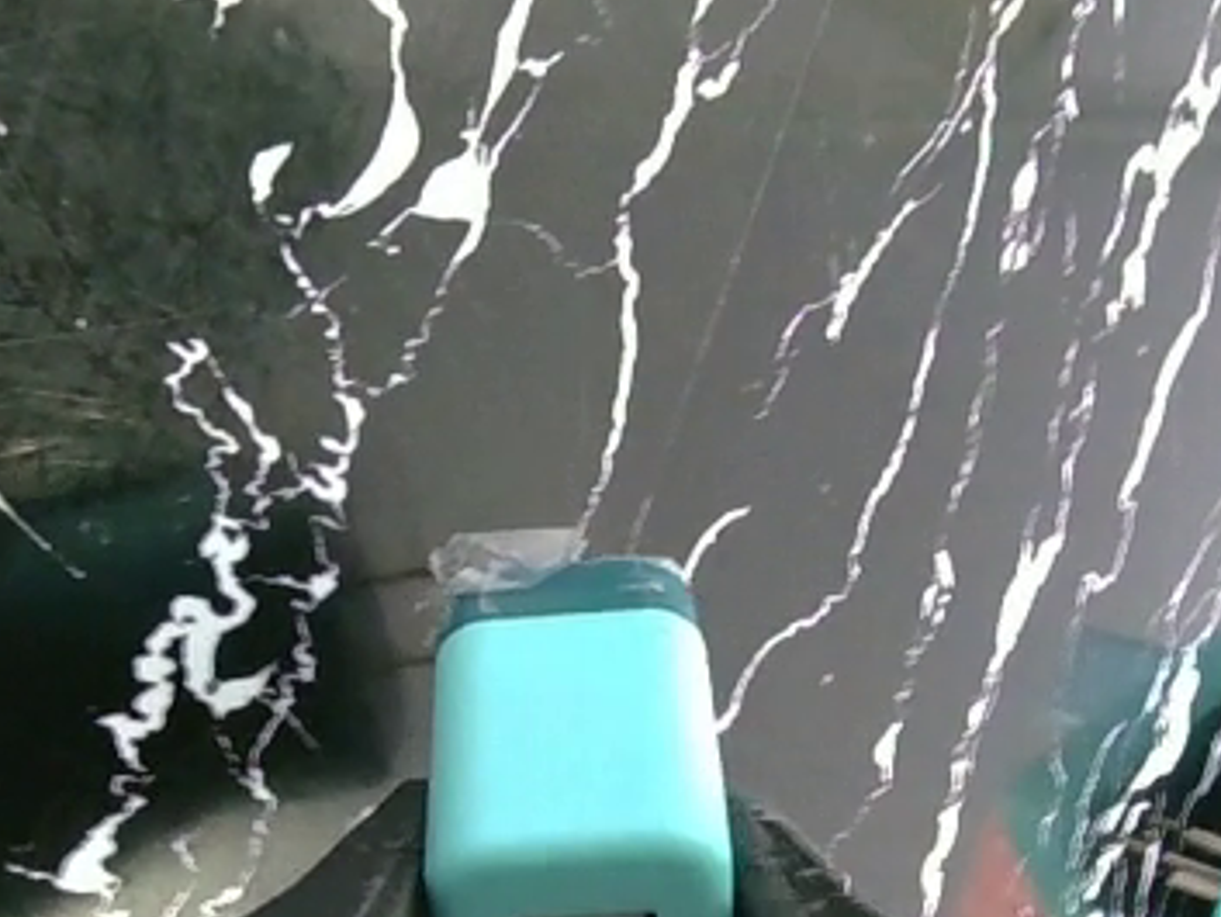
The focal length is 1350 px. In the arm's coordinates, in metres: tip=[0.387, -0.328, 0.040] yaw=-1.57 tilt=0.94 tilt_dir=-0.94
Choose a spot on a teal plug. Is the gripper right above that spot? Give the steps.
Teal plug: at (575, 814)
Where the gripper would land: (416, 759)
Error right in the image ~ -0.022 m (measured in the arm's xy plane; from this camera angle, the point appears right of the landing spot)
Error up in the image ~ 0.017 m (measured in the arm's xy plane; from this camera angle, the point appears below the landing spot)
Image right, in the arm's axes = (cos(yaw), sin(yaw)) = (cos(-1.57), sin(-1.57)) = (0.001, -1.000)
Image up, in the arm's axes = (-sin(yaw), cos(yaw)) = (1.000, 0.001)
Move = error right * image right + error up * image up = -0.022 * (0.001, -1.000) + 0.017 * (1.000, 0.001) = (0.017, 0.022) m
Goal = tip + move = (0.387, -0.328) + (0.017, 0.022) = (0.404, -0.306) m
Distance to move = sqrt(0.017**2 + 0.022**2) = 0.028 m
Lined up (within 0.02 m)? 0.028 >= 0.02, so no
